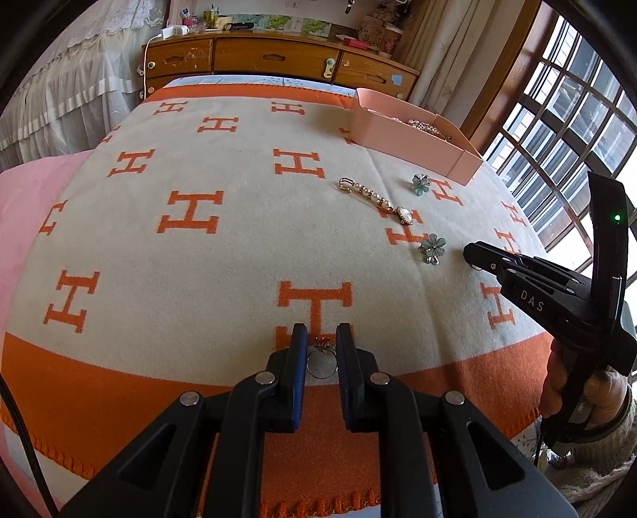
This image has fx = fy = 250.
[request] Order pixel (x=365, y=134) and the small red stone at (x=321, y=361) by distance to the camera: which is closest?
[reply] The small red stone at (x=321, y=361)
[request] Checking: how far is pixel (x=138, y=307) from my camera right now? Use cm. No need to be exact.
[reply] About 12 centimeters
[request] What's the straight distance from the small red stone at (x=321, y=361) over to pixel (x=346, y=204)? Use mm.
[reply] About 127 millimeters
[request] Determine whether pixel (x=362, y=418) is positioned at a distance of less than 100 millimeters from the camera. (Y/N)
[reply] Y
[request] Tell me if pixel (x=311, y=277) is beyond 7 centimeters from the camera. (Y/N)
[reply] Y
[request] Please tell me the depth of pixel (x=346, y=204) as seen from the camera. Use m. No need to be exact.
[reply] About 0.20 meters
